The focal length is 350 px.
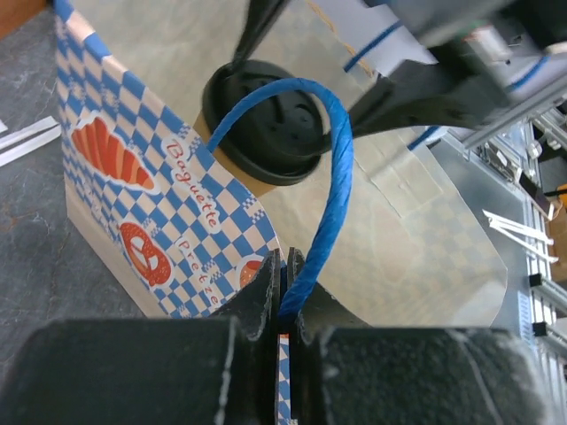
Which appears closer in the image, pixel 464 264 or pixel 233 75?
pixel 233 75

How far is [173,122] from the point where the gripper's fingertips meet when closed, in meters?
0.077

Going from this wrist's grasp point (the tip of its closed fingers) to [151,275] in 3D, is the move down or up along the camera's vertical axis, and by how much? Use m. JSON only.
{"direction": "down", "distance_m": 0.025}

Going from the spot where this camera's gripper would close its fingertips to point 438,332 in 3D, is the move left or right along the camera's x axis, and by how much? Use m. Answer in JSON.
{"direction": "right", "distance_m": 0.016}

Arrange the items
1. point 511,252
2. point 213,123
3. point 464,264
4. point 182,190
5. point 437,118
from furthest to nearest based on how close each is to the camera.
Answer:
point 511,252
point 464,264
point 213,123
point 182,190
point 437,118

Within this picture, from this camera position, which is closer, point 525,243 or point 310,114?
point 310,114

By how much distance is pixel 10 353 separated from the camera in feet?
1.013

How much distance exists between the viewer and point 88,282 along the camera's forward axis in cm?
36.0

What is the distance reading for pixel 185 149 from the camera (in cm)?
16.1

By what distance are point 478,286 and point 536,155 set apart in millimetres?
996

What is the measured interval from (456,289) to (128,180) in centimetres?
25.0

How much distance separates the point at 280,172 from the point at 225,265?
0.067 metres

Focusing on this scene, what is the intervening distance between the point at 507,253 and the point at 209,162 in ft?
2.609

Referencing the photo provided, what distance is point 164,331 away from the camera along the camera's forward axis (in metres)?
0.034

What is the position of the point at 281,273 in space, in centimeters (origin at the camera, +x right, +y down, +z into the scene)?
(-0.2, 2.0, 11.5)

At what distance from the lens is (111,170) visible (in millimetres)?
202

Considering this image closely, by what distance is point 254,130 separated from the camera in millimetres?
203

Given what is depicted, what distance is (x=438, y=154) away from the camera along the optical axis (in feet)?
2.574

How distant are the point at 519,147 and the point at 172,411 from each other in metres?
1.214

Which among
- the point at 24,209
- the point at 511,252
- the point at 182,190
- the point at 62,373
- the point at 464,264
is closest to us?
the point at 62,373

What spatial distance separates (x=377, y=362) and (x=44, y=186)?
0.444 meters

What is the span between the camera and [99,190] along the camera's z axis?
226 millimetres

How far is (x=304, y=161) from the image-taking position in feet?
0.729

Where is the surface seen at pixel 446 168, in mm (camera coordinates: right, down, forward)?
(352, -101, 773)

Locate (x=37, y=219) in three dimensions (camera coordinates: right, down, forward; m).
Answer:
(-0.264, 0.006, 0.361)

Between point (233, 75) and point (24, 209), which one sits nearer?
point (233, 75)

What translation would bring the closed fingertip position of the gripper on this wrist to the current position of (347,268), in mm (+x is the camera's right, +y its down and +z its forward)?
(62, 38, 206)
